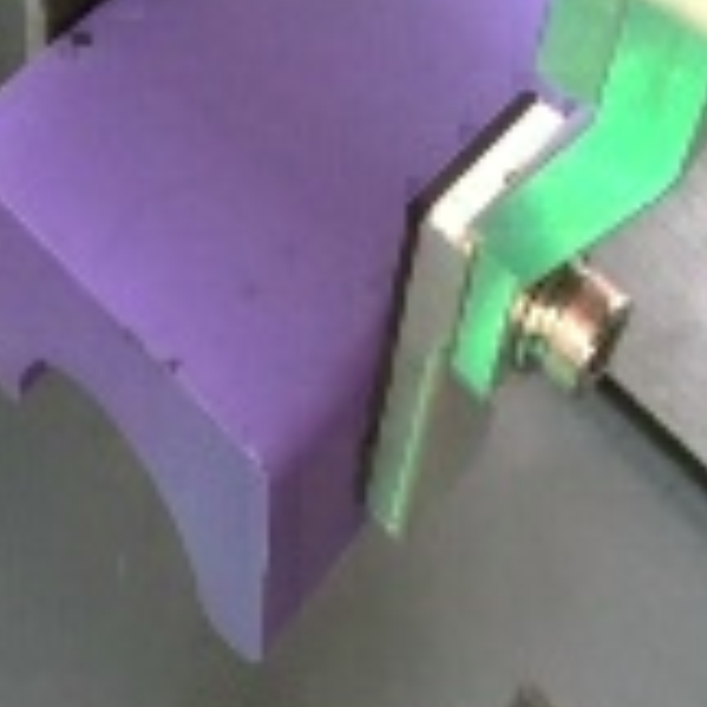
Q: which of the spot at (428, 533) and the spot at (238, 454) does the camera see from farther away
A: That's the spot at (428, 533).
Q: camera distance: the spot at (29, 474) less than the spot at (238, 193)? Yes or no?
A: No
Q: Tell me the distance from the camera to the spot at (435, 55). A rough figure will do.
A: Maybe 17cm.
